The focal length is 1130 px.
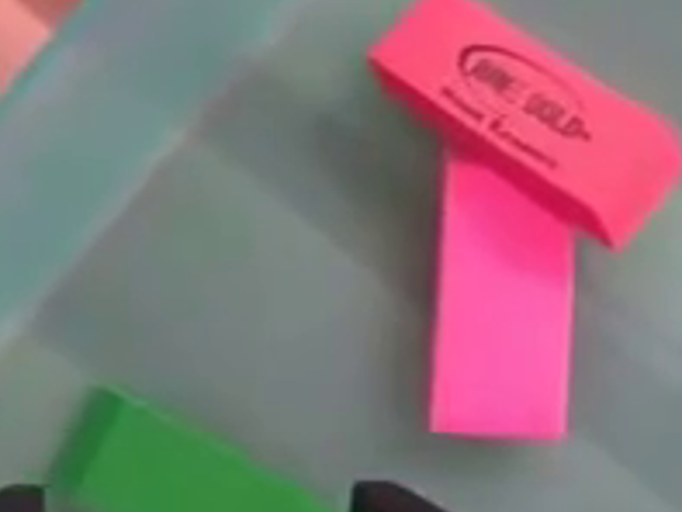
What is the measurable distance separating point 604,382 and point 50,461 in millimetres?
95

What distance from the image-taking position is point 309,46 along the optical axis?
7.98 inches

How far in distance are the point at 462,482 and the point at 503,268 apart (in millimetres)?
37

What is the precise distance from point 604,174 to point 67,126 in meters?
0.09

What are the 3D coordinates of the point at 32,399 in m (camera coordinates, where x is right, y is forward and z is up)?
(-0.053, 0.189, -0.025)

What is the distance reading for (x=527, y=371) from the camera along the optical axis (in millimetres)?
190

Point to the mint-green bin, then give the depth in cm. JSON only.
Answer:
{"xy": [12, 164], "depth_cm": 18.8}

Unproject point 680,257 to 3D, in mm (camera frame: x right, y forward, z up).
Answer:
(55, 206, -1)

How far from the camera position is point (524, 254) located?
0.634 feet

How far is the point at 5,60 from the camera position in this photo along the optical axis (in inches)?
7.76

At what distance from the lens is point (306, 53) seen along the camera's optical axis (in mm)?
202

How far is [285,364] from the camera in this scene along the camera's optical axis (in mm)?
195

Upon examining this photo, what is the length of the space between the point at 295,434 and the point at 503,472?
35 mm

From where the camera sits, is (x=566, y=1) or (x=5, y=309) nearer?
(x=5, y=309)

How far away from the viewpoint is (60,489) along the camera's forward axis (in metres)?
0.19

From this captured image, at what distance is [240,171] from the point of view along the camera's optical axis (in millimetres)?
198
